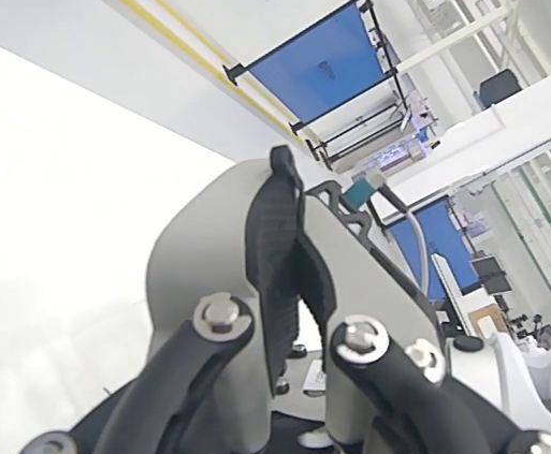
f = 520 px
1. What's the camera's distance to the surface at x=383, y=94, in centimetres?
about 457.5 centimetres
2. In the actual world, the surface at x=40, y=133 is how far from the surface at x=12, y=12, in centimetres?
about 143.4 centimetres
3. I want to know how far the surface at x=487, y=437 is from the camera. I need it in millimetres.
about 76 millimetres
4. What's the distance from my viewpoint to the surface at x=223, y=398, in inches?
about 3.5 inches
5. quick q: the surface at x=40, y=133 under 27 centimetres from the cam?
no
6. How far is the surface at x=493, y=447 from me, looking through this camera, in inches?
about 3.0 inches
